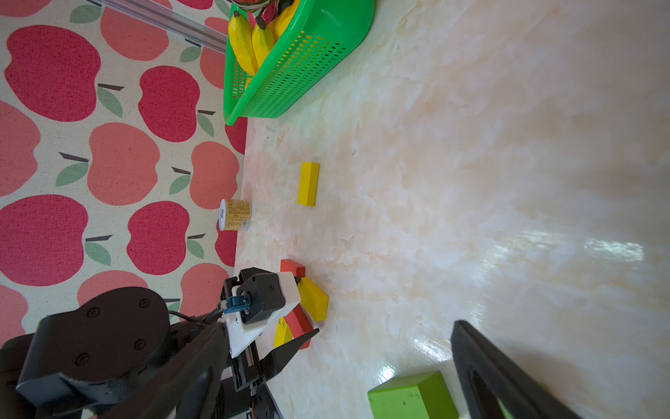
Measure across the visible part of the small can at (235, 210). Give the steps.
Actual size ≈ 7.4 cm
Edges: (235, 199), (235, 230)
Apparent size = 230 − 199 = 31 px
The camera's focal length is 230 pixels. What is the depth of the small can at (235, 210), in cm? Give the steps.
Depth = focal length × actual size / apparent size = 230 × 7.4 / 31 = 54.9 cm
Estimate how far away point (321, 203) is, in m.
0.34
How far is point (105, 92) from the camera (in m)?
0.56
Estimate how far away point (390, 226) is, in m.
0.23
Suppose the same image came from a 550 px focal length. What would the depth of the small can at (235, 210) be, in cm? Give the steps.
Depth = focal length × actual size / apparent size = 550 × 7.4 / 31 = 131.3 cm
